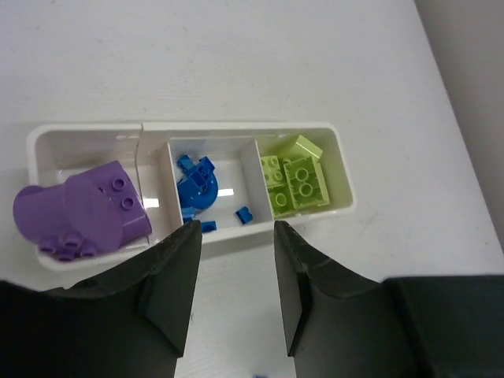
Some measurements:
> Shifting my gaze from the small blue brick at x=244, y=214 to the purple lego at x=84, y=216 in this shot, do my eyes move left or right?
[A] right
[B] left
B
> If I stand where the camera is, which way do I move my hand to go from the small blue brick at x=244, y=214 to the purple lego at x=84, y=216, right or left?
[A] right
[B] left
B
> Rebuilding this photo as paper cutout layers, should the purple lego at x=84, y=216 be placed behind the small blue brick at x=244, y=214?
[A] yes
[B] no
B
